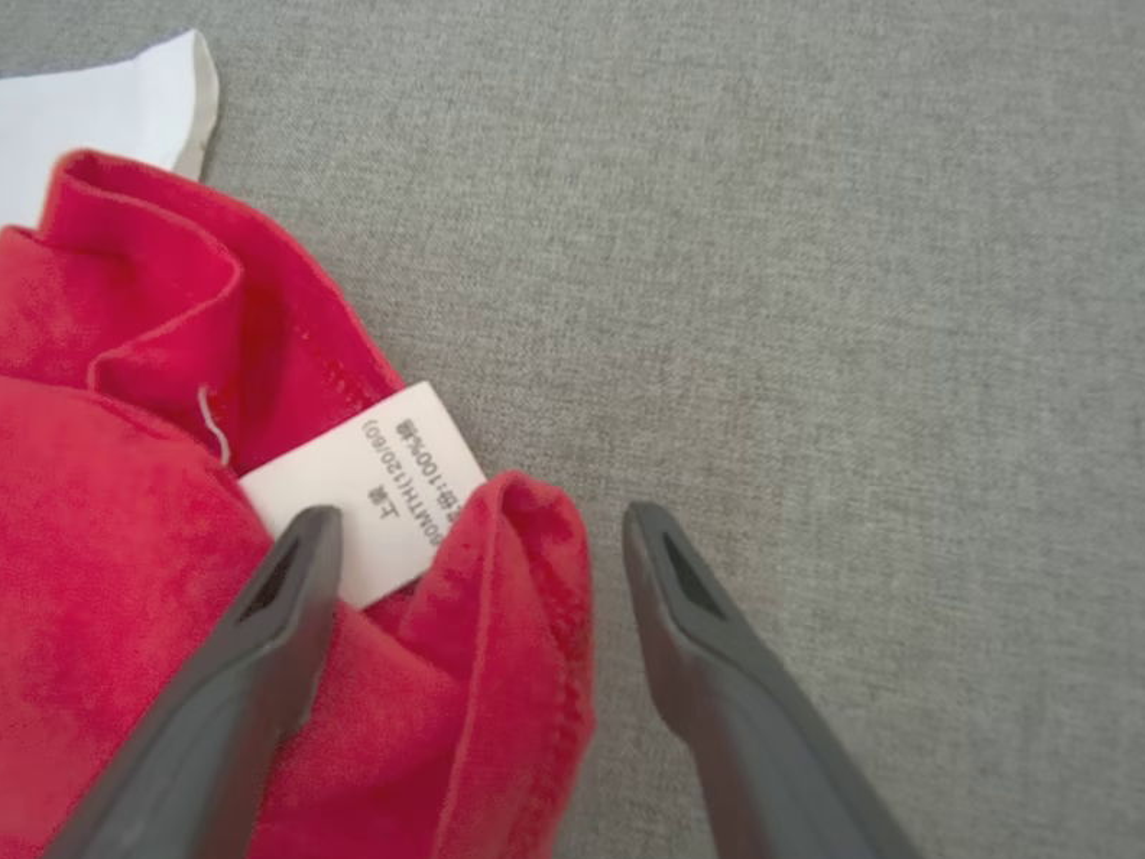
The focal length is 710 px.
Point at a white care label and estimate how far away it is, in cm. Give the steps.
Position in the image: (370, 486)
Edges: (334, 428), (417, 579)
Span in the image = sqrt((417 - 334)^2 + (579 - 428)^2) = 172 px
Actual span ≈ 2.5 cm
Depth = focal length * actual span / span in the image = 710 * 2.5 / 172 = 10.3 cm
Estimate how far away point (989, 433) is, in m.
0.117
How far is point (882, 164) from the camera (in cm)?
13.5
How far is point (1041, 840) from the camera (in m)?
0.102
